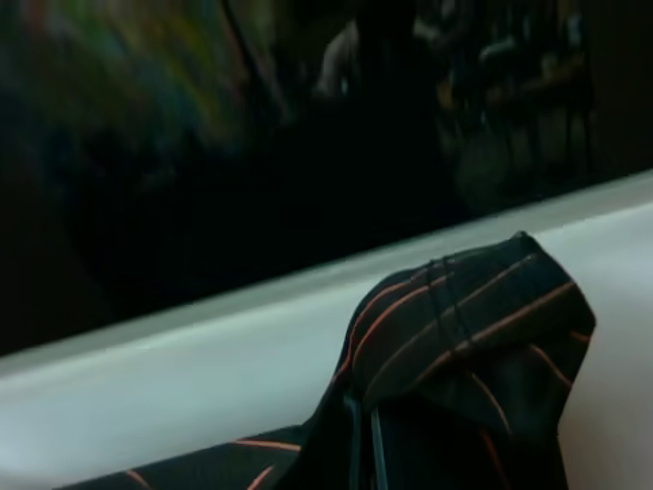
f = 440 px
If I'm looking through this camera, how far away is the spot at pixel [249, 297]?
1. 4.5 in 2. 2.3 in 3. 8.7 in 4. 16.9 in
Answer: 4
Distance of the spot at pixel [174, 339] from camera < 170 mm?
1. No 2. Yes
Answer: 1
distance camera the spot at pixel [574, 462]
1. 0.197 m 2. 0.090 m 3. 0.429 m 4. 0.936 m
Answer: 3
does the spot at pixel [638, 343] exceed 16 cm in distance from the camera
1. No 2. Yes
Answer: 2
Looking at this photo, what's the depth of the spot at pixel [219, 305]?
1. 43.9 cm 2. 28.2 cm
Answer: 1
